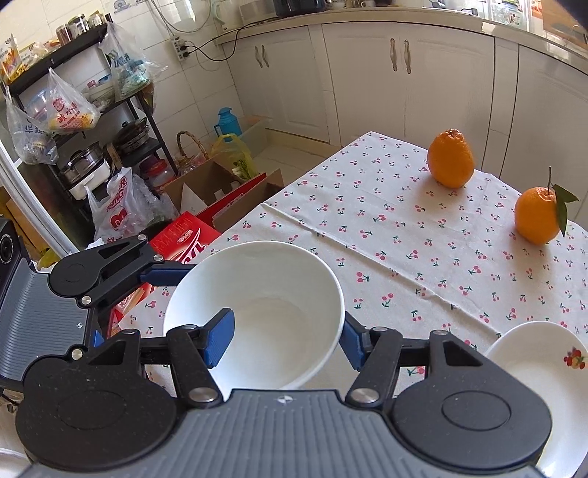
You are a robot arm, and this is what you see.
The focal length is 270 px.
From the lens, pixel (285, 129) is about 163.5 centimetres away.
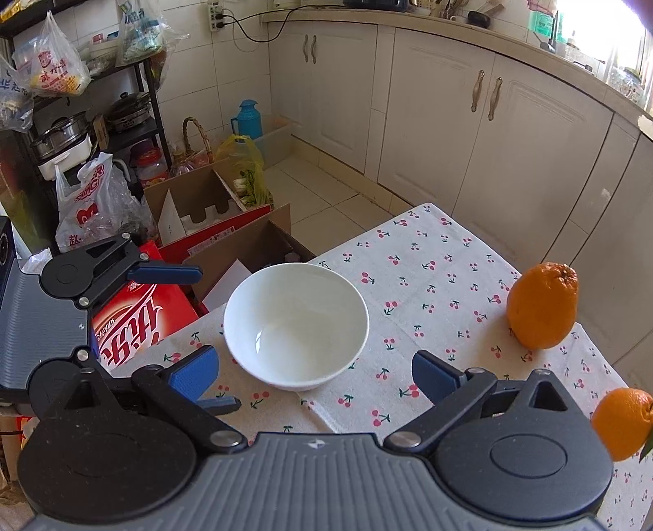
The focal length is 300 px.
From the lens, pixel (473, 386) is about 7.8 centimetres away.
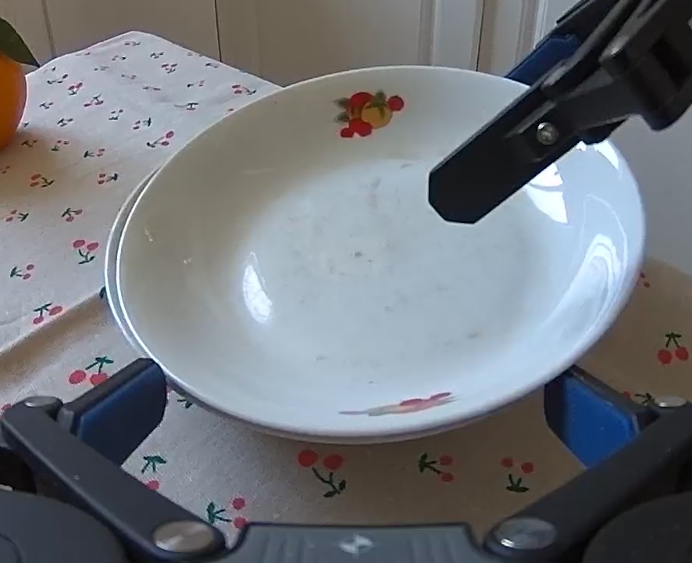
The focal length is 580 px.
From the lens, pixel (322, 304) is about 19.3 centimetres away.
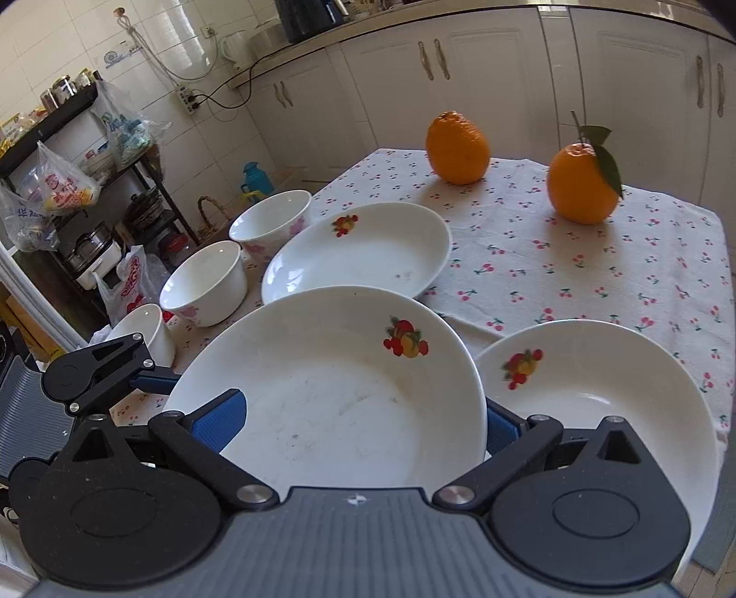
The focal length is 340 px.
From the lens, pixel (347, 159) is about 148.5 centimetres away.
